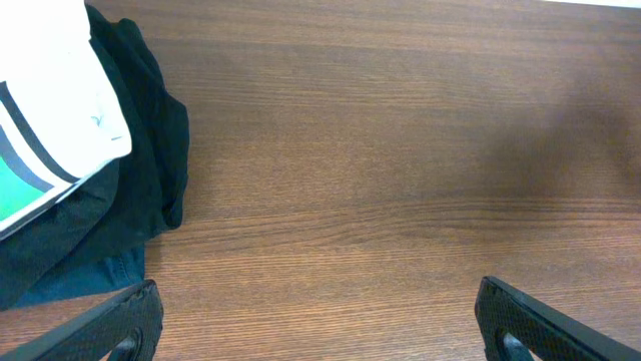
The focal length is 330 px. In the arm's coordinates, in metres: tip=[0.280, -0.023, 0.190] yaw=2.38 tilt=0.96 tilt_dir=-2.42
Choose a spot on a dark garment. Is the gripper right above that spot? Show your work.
Dark garment: pixel (141, 170)
Where the gripper would land: (286, 336)
Error right in the picture ≈ -0.129 m
Error up in the picture ≈ 0.116 m
Picture right, in the arm's axes = (cos(yaw), sin(yaw)) = (cos(2.38), sin(2.38)) = (-0.724, 0.690)
Picture up, in the arm's axes = (-sin(yaw), cos(yaw)) = (-0.690, -0.724)
Move = error right · picture right + error up · picture up = -0.129 · (-0.724, 0.690) + 0.116 · (-0.690, -0.724) = (0.013, -0.173) m
Target = tip + move = (0.280, -0.023) + (0.013, -0.173) = (0.293, -0.196) m
Length of the move = √(0.013² + (-0.173)²) = 0.173 m
Lined up (within 0.02 m)? 0.173 ≥ 0.02, so no
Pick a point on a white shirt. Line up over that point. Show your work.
White shirt: pixel (50, 91)
Where the gripper would land: (286, 336)
Error right in the picture ≈ -0.142 m
Error up in the picture ≈ 0.109 m
Picture right, in the arm's axes = (cos(yaw), sin(yaw)) = (cos(2.38), sin(2.38)) = (-0.724, 0.690)
Picture up, in the arm's axes = (-sin(yaw), cos(yaw)) = (-0.690, -0.724)
Move = error right · picture right + error up · picture up = -0.142 · (-0.724, 0.690) + 0.109 · (-0.690, -0.724) = (0.028, -0.177) m
Target = tip + move = (0.280, -0.023) + (0.028, -0.177) = (0.308, -0.200) m
Length of the move = √(0.028² + (-0.177)²) = 0.179 m
Lined up before the move (within 0.02 m)? 0.179 ≥ 0.02, so no
